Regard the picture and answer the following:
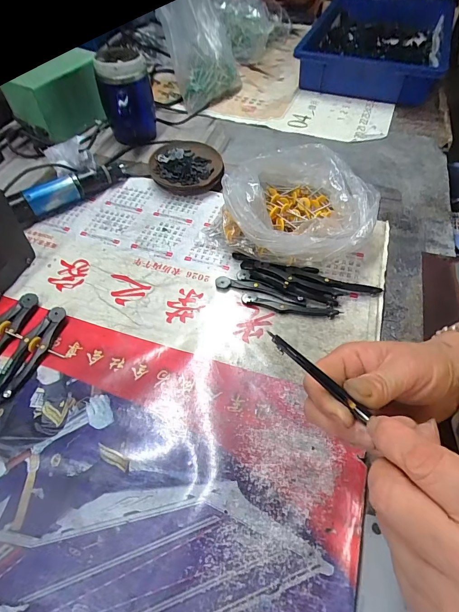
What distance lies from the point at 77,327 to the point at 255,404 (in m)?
0.223

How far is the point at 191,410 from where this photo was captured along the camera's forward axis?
33.7 centimetres

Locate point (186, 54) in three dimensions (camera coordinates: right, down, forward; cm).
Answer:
(-8.4, -48.9, 65.4)

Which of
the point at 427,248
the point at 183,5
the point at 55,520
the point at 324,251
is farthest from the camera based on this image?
the point at 183,5

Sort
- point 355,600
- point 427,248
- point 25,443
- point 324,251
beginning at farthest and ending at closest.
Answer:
1. point 427,248
2. point 324,251
3. point 25,443
4. point 355,600

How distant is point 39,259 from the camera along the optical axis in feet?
1.493

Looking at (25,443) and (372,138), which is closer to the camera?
(25,443)

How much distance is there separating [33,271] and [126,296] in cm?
13.5

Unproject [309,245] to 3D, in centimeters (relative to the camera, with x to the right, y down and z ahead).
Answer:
(9.3, -7.0, 39.2)

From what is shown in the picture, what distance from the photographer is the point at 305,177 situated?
464 millimetres

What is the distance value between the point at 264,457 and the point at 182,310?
18.7 centimetres

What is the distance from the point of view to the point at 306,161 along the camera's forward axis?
0.459m

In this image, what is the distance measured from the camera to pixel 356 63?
66.4 centimetres

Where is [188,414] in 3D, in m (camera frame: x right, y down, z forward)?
(-0.040, 0.107, 0.335)

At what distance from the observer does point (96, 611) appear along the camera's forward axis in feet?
0.826

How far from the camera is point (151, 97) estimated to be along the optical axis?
0.592 m

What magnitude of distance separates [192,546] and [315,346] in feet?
0.717

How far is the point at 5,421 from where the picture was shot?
33.2cm

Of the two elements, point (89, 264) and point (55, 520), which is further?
point (89, 264)

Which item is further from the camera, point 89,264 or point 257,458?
point 89,264

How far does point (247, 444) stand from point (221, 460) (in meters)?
0.027

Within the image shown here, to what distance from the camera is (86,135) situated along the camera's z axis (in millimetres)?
632

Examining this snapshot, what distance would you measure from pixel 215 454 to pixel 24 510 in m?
0.169
